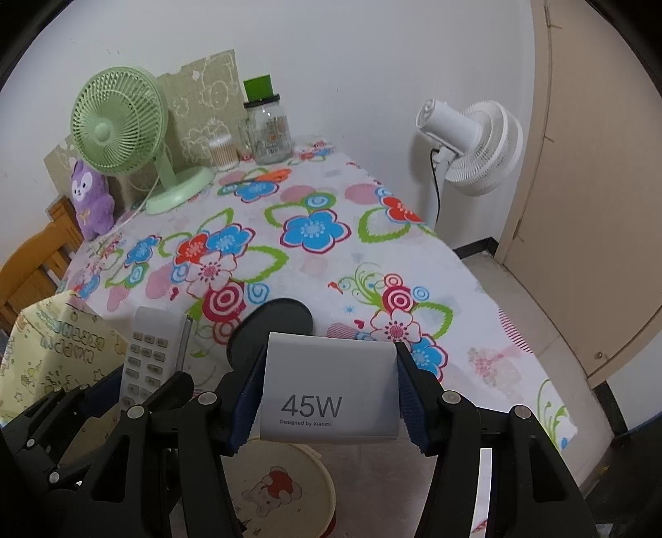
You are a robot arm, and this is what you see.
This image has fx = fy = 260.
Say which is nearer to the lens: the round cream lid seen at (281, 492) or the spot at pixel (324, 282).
the round cream lid seen at (281, 492)

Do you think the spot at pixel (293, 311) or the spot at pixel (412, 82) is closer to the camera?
the spot at pixel (293, 311)

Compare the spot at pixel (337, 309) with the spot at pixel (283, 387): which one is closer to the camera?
the spot at pixel (283, 387)

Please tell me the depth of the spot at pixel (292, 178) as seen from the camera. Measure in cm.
39.5 centimeters

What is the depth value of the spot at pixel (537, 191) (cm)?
75.4 centimeters

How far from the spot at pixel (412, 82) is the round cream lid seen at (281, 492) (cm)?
81.8 centimeters

